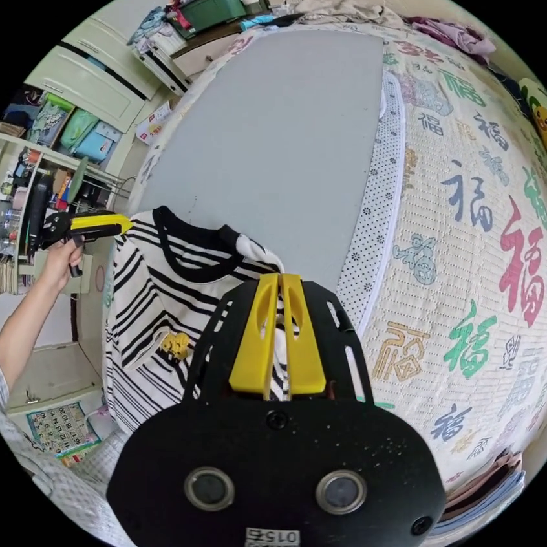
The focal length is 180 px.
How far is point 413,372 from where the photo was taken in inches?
9.53

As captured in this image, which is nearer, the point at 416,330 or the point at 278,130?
the point at 416,330

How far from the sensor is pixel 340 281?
293mm

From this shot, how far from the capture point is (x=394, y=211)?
0.894 ft

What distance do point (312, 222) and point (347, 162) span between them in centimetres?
14.2

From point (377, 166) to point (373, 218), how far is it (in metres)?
0.109

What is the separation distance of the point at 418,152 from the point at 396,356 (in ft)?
1.327

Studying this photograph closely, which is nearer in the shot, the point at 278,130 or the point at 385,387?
the point at 385,387

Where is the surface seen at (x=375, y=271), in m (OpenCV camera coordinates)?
(0.169, -0.005, 0.277)

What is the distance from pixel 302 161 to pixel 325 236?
159 mm

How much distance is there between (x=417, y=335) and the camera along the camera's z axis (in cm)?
24.8

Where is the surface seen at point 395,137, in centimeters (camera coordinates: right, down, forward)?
(24.5, -28.5, 26.9)

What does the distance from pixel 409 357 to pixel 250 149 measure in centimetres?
50.9

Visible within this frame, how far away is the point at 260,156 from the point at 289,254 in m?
0.217

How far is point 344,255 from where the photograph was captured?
29.4cm

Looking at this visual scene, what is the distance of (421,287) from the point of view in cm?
25.2

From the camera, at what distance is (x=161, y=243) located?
310mm

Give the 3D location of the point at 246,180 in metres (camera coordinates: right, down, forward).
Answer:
(-0.055, -0.180, 0.335)

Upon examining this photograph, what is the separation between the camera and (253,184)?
33.2 cm

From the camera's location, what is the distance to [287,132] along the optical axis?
33.7cm
